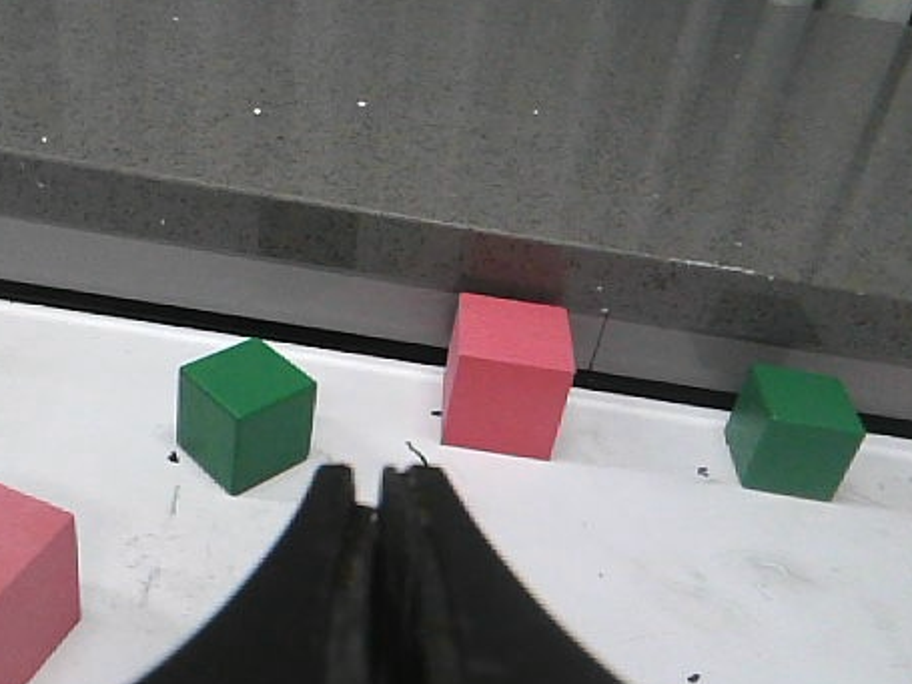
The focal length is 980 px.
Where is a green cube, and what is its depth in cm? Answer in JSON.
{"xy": [243, 416], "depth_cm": 44.3}
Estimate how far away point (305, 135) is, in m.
0.596
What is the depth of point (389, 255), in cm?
54.1
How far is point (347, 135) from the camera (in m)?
0.605
